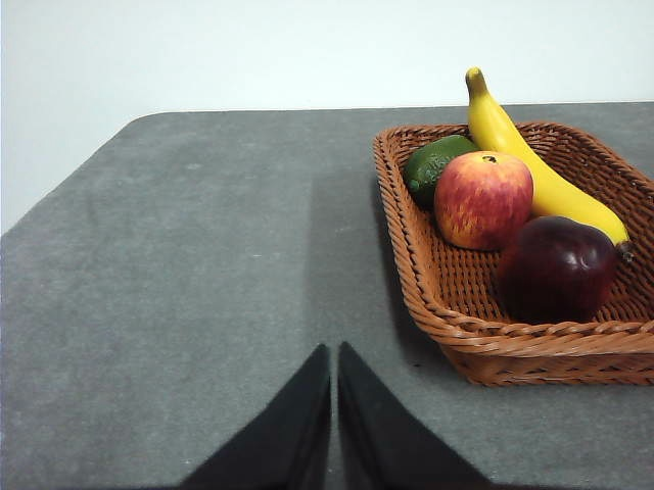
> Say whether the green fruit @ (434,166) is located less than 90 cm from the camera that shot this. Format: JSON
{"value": true}
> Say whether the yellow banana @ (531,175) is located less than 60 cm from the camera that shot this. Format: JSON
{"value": true}
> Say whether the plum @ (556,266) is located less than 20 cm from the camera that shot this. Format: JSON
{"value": false}
